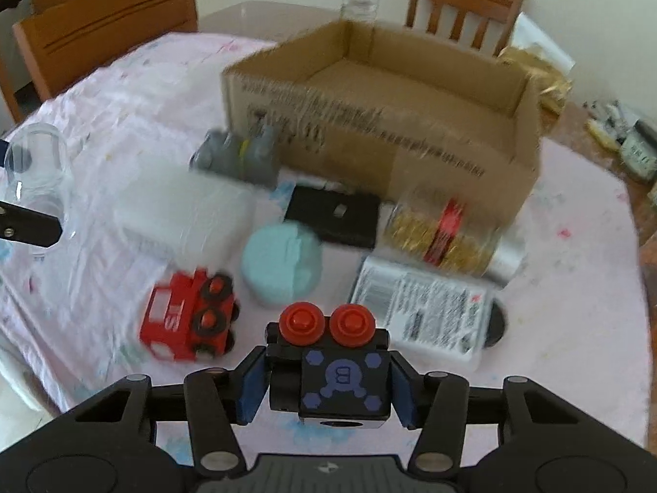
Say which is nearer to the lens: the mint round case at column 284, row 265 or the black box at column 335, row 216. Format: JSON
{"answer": "mint round case"}
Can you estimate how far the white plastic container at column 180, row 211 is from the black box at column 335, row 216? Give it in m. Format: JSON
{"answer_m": 0.109}
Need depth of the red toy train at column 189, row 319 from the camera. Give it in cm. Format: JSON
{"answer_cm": 18.3}
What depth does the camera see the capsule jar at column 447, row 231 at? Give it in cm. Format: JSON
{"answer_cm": 22.0}
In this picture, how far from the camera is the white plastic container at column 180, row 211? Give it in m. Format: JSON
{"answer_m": 0.209}
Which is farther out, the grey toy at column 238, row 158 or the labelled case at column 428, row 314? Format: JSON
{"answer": "grey toy"}
